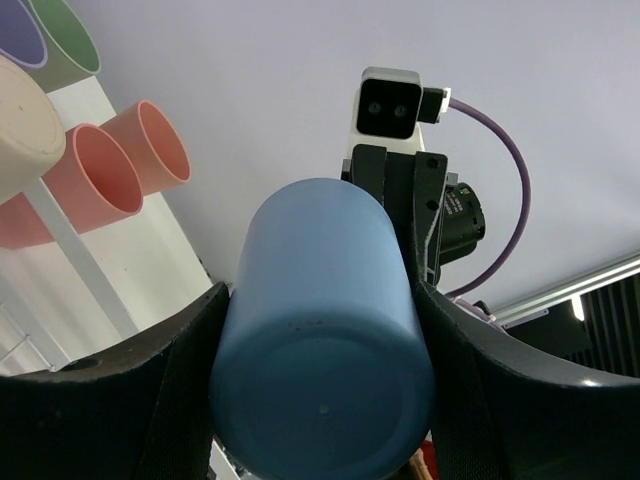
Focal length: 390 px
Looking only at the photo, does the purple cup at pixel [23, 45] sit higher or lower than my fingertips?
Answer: higher
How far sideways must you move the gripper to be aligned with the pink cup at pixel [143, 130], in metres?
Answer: 0.16 m to the left
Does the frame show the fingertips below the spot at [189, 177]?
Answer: yes
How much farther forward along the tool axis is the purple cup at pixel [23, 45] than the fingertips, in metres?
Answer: approximately 0.22 m
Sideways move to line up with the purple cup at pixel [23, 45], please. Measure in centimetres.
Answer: 22 cm to the left
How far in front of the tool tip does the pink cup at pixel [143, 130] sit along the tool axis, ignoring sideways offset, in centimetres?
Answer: approximately 21 cm
